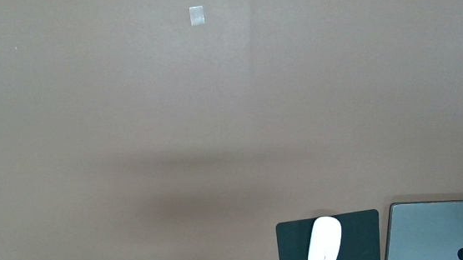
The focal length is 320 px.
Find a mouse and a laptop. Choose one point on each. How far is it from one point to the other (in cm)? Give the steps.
Mouse: pixel (324, 241), depth ≈ 64.2 cm
Laptop: pixel (429, 247), depth ≈ 64.9 cm
Offset in the image plane ≈ 21.6 cm
Depth offset = 64.9 − 64.2 = 0.7 cm
Straight-line distance = √(offset in the image plane² + depth offset²) = √(21.6² + 0.7²) = 21.6 cm
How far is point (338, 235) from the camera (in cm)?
63.8
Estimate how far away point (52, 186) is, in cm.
63.7
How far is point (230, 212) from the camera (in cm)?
64.8
